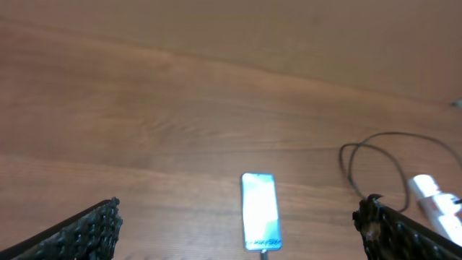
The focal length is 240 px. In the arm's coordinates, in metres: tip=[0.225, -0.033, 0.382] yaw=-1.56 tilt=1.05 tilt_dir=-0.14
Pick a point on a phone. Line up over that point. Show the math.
Phone: at (260, 214)
Going straight down, the gripper lands: below the picture
Gap right in the picture ~ 0.166 m
Gap up in the picture ~ 0.098 m
Picture right, in the arm's axes = (cos(yaw), sin(yaw)) = (cos(-1.56), sin(-1.56)) = (0.011, -1.000)
Picture up, in the arm's axes = (-sin(yaw), cos(yaw)) = (1.000, 0.011)
Move = gap right * picture right + gap up * picture up = 0.166 * (0.011, -1.000) + 0.098 * (1.000, 0.011) = (0.100, -0.165) m
Goal = tip + move = (0.225, -0.033) + (0.100, -0.165) = (0.325, -0.198) m
Length of the move = sqrt(0.100**2 + (-0.165)**2) = 0.193 m
Lined up to begin with (within 0.02 m)? 0.193 >= 0.02, so no
